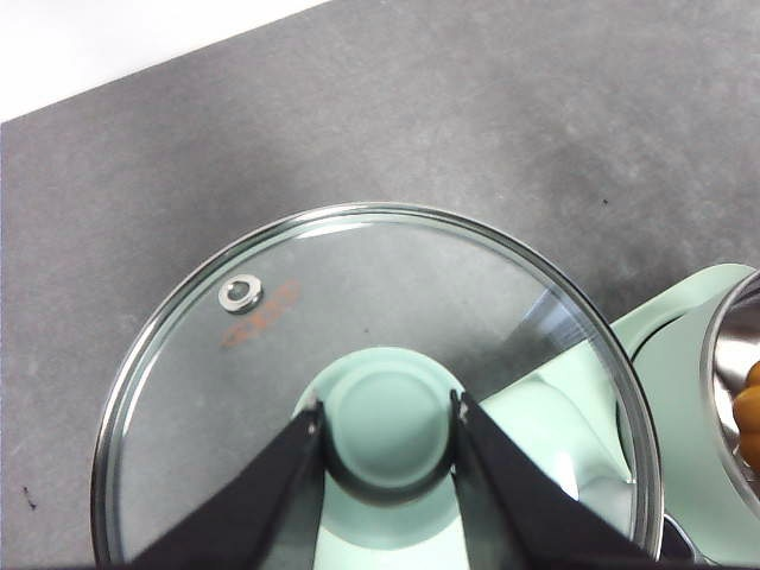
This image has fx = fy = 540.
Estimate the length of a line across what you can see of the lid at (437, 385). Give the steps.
Real size ≈ 15.1 cm
Endpoints: (115, 385), (638, 385)
Size in pixels = 638 − 115 = 523 px
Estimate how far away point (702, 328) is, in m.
0.26
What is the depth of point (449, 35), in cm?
49.2
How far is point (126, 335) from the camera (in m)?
0.37
